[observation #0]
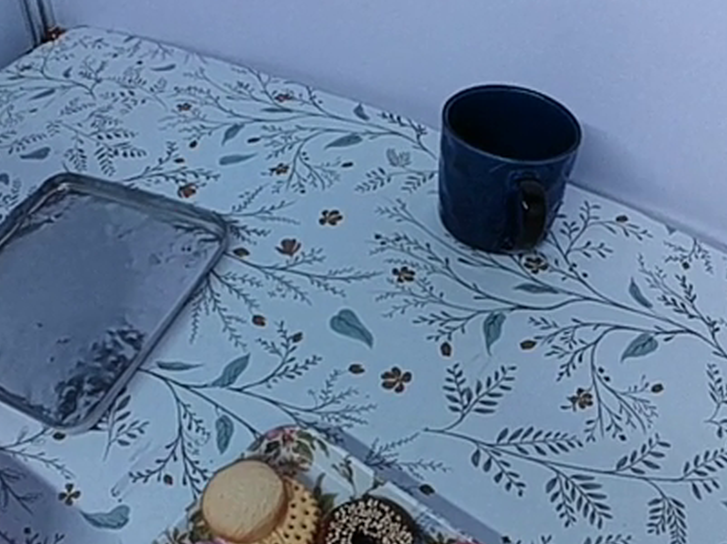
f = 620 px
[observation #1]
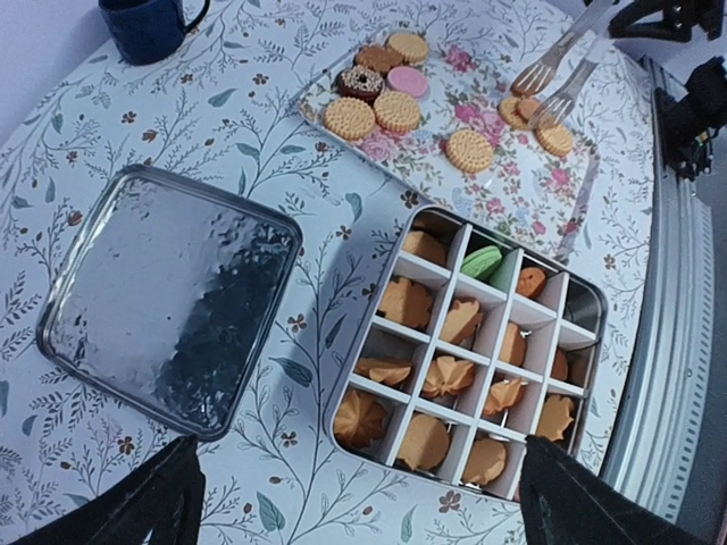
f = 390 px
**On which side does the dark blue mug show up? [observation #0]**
right

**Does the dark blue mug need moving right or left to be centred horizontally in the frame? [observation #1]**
right

